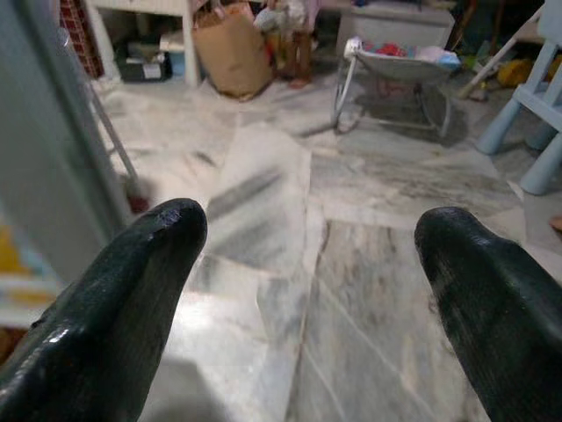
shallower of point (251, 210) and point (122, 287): point (122, 287)
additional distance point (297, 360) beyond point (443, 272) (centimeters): 72
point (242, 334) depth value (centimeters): 84
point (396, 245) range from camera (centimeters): 105
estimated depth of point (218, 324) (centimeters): 85
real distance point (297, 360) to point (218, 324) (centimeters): 20
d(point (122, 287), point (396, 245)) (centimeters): 105
